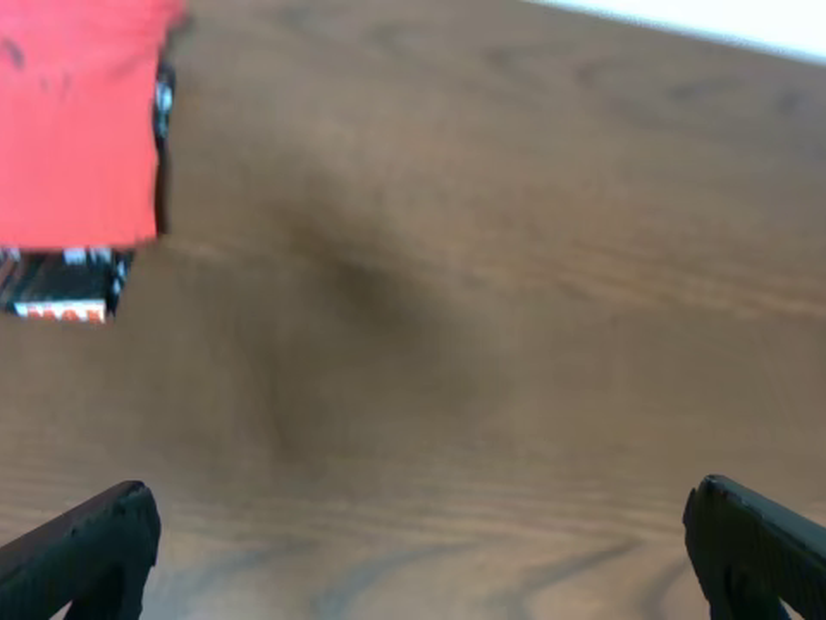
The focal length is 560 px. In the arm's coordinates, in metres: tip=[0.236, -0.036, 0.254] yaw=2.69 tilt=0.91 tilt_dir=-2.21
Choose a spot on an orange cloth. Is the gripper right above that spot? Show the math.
Orange cloth: at (12, 80)
Going straight down, the gripper lands at: (313, 549)
Error right in the picture ≈ -0.211 m
Error up in the picture ≈ 0.260 m
Picture right, in the arm's axes = (cos(yaw), sin(yaw)) = (cos(2.69), sin(2.69)) = (-0.900, 0.436)
Picture up, in the arm's axes = (-sin(yaw), cos(yaw)) = (-0.436, -0.900)
Move = error right * picture right + error up * picture up = -0.211 * (-0.900, 0.436) + 0.260 * (-0.436, -0.900) = (0.077, -0.326) m
Goal = tip + move = (0.236, -0.036) + (0.077, -0.326) = (0.313, -0.362) m
Length of the move = sqrt(0.077^2 + (-0.326)^2) = 0.335 m
Lined up (within 0.02 m)? 0.335 >= 0.02, so no
